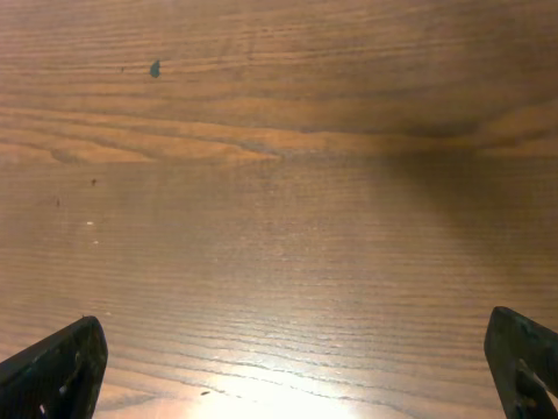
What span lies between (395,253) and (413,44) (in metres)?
0.157

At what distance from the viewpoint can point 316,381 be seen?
0.846 feet

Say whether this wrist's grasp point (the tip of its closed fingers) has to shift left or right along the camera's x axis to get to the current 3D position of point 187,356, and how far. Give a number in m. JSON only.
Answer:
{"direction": "left", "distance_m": 0.070}

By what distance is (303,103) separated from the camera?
292 millimetres

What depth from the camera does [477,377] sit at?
0.774 feet

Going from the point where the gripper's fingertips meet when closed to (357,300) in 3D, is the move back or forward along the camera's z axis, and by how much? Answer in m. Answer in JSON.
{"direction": "forward", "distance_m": 0.165}

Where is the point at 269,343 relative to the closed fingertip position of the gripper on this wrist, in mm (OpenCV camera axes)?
(-9, 61, 174)

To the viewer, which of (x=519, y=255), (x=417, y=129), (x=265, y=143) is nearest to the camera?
(x=519, y=255)

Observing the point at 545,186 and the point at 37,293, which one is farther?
the point at 37,293

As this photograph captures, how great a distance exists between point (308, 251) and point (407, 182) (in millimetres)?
86

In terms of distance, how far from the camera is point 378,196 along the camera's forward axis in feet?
0.880

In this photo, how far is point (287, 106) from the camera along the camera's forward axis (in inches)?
11.61

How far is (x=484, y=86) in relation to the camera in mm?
263

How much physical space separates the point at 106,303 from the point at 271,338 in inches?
5.42

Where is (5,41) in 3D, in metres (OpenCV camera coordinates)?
(-0.270, -0.166, 0.374)

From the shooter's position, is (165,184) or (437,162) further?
(165,184)

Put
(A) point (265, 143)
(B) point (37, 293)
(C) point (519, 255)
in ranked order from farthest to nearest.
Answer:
1. (B) point (37, 293)
2. (A) point (265, 143)
3. (C) point (519, 255)

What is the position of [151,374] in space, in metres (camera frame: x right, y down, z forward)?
(-0.096, 0.124, 0.285)

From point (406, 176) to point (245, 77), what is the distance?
150 mm

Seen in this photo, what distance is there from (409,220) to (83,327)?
221 mm

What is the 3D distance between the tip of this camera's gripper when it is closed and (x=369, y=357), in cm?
18.0

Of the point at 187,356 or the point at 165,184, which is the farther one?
the point at 165,184

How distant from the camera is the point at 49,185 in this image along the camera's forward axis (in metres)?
0.334

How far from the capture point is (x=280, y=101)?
0.297 meters

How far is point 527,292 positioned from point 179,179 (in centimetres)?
26.1

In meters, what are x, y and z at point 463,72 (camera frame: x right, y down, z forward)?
(0.134, -0.099, 0.268)

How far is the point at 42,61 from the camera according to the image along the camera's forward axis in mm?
359
